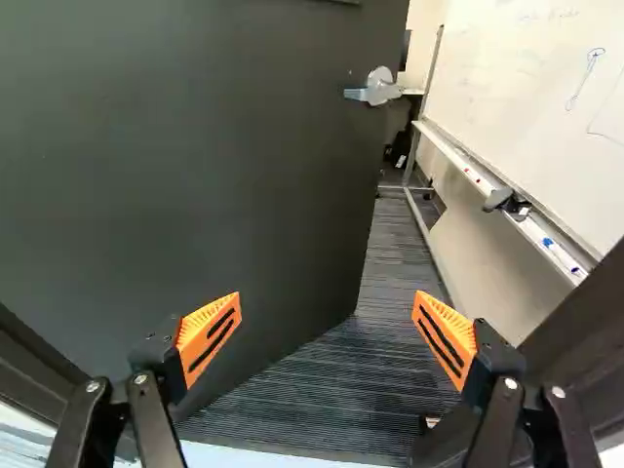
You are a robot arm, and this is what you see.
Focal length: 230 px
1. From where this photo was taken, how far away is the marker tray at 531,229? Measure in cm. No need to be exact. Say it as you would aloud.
sixty-nine centimetres
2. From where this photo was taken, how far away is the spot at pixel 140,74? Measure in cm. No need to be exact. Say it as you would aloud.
thirty-five centimetres
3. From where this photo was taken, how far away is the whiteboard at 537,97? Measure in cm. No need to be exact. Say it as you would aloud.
seventy-two centimetres
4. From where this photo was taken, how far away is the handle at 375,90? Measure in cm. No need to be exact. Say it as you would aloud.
fifty-six centimetres
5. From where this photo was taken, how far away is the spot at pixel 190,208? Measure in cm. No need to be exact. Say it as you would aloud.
forty-nine centimetres
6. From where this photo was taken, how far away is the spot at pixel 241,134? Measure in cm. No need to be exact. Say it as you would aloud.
forty-seven centimetres
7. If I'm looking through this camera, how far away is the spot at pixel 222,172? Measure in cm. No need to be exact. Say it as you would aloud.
forty-nine centimetres
